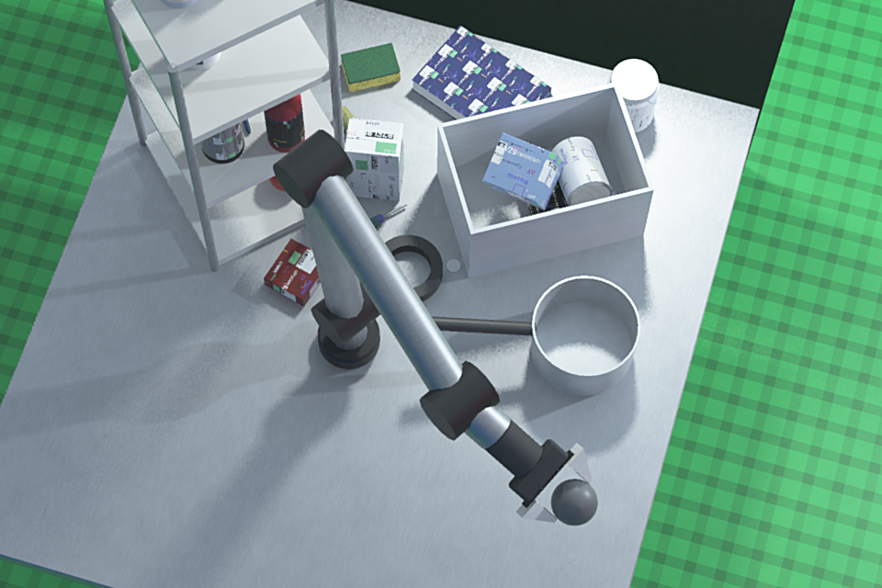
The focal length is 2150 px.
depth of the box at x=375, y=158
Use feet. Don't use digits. Eleven feet.
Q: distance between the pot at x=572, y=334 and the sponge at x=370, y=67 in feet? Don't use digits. Two feet.
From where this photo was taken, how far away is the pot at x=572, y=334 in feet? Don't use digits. Eleven feet.
